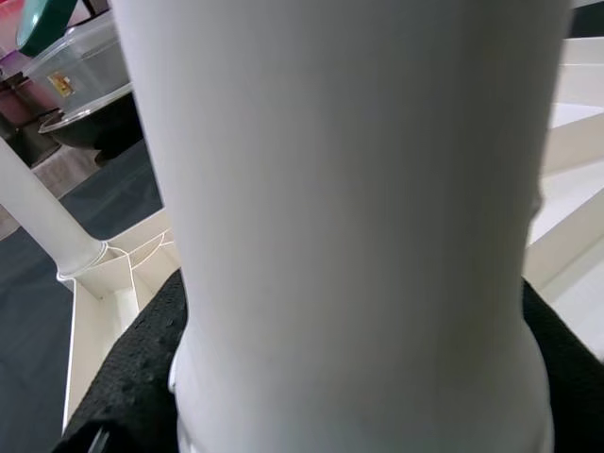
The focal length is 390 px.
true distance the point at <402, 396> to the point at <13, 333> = 0.42 metres.
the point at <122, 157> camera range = 0.71 metres.
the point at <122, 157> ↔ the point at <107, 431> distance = 0.74 metres.
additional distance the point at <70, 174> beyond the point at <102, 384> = 1.00 metres.
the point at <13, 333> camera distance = 0.36 metres.
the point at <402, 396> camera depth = 0.06 metres.
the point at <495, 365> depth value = 0.06 metres.
